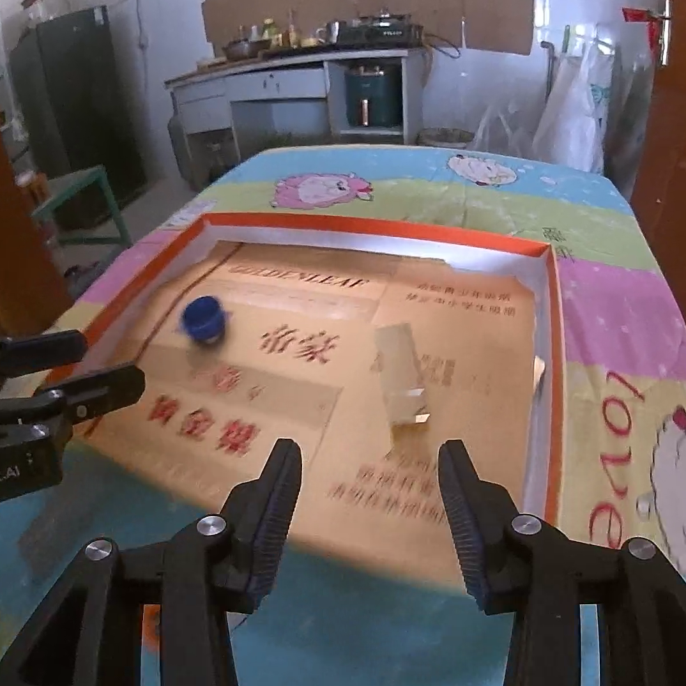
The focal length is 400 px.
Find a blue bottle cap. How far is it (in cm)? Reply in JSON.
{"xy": [203, 319], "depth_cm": 24.5}
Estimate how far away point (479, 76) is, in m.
1.536
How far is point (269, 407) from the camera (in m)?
0.210
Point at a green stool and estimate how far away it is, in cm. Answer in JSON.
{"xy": [71, 188], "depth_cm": 106.6}
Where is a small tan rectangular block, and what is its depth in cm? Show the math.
Pixel: (404, 383)
Edge pixels: (379, 379), (421, 371)
Apparent size = sqrt((421 - 379)^2 + (379 - 371)^2) = 43 px
True size ≈ 2.2 cm
Depth = focal length * true size / apparent size = 400 * 2.2 / 43 = 20.5 cm
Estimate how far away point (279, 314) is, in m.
0.258
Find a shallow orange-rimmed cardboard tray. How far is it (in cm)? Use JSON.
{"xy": [553, 358], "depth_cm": 19.7}
